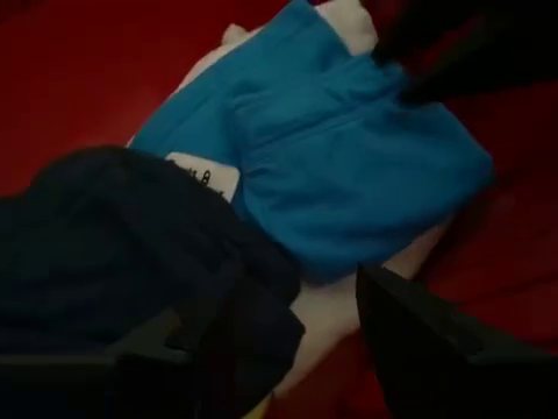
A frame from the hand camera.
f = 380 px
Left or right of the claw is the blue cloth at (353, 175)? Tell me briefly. Hmm, right.
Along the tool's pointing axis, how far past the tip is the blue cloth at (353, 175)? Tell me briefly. Roughly 12.3 centimeters.
